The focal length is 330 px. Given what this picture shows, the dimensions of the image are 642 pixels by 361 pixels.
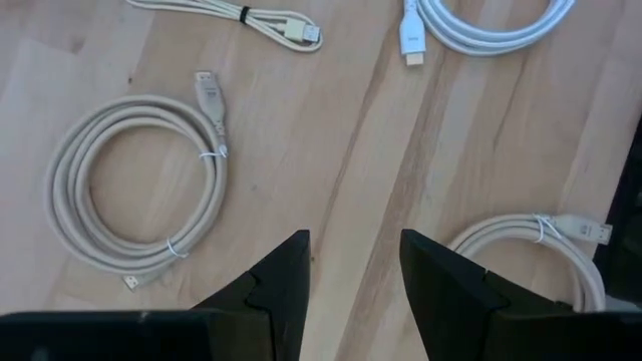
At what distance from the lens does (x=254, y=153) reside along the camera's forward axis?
26.9 cm

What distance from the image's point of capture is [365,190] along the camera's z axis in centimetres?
27.2

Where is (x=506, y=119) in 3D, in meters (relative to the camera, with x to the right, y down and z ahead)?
(0.155, -0.054, 0.275)

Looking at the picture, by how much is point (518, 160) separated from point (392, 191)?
4.37 inches

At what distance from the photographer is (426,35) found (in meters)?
0.272

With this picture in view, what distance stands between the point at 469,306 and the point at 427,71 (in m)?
0.247

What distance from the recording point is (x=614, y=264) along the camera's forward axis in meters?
0.277

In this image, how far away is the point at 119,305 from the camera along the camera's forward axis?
0.875 feet

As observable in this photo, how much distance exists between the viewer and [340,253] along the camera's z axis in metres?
0.271

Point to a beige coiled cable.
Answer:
(135,181)

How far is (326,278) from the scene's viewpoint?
0.889 feet

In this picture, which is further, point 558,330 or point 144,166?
point 144,166

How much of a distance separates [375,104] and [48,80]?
270 millimetres

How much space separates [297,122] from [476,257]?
18.9cm

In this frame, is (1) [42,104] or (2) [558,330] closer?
(2) [558,330]

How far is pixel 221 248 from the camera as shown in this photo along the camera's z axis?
0.269 meters

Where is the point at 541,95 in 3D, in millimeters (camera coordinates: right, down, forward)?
(186, -75, 275)
